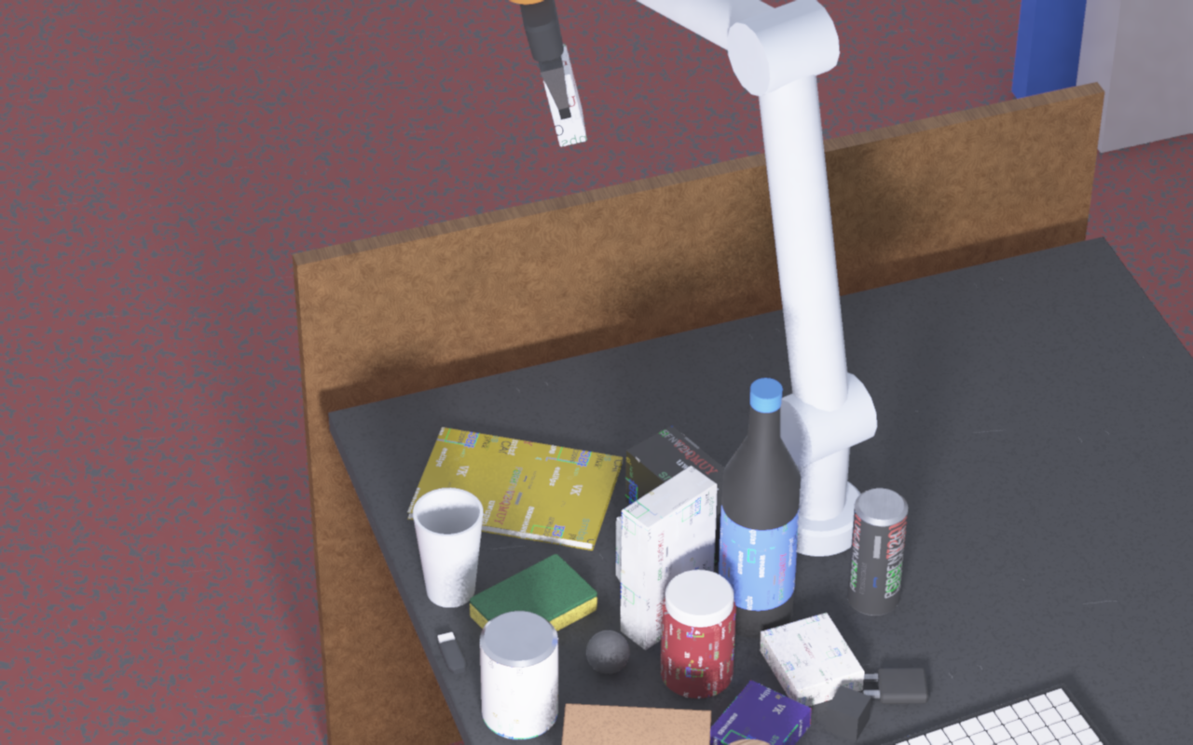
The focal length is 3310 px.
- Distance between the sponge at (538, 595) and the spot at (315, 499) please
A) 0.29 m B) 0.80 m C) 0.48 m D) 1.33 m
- C
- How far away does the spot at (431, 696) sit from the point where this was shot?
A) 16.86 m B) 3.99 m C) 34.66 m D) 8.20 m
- B
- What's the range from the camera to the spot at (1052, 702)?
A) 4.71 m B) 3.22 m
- B
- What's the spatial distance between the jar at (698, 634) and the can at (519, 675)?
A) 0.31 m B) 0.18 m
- B
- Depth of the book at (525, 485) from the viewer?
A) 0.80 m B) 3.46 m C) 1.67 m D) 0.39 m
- B
